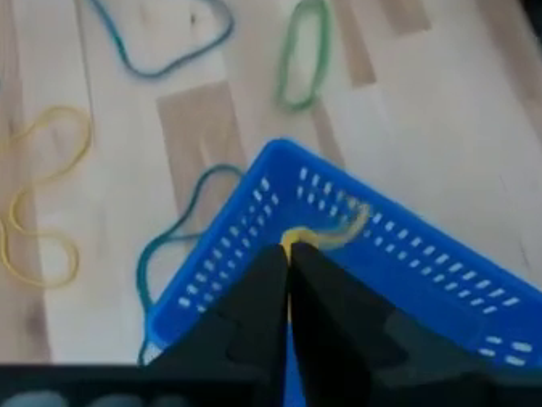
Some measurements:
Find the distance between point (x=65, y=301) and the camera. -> about 11.8 inches
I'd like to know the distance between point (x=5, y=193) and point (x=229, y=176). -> about 5.6 inches
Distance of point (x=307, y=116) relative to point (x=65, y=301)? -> about 7.1 inches
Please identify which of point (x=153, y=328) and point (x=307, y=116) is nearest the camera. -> point (x=153, y=328)
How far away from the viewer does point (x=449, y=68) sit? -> about 12.4 inches
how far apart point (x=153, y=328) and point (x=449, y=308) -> about 6.1 inches
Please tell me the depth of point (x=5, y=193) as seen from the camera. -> about 12.5 inches
